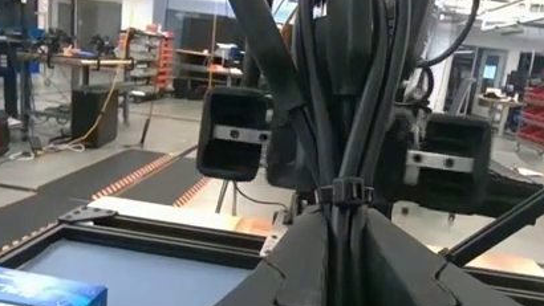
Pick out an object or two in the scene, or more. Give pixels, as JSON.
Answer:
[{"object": "tie", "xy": [332, 190]}, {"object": "black USB-C cable", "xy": [342, 54]}]

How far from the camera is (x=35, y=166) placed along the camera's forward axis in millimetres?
3501

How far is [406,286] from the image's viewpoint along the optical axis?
69 millimetres

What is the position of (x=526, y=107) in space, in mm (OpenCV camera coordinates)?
(2878, -512, 4641)

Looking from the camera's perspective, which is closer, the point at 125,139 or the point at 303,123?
the point at 303,123

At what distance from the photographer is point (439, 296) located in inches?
2.44

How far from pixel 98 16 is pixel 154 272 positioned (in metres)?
5.34

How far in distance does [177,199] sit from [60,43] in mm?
2583

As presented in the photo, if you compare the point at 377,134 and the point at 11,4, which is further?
the point at 11,4

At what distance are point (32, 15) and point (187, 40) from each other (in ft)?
5.67

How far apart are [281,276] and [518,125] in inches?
213.79

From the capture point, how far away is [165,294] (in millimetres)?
515

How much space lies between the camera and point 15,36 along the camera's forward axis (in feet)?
12.90

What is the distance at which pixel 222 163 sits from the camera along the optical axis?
0.31 metres

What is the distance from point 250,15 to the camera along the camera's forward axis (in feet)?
0.39

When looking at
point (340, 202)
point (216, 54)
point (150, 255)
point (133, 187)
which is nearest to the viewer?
point (340, 202)

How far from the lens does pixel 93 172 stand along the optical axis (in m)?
3.49

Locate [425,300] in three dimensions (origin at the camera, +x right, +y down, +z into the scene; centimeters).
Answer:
(2.3, 2.2, 6.2)
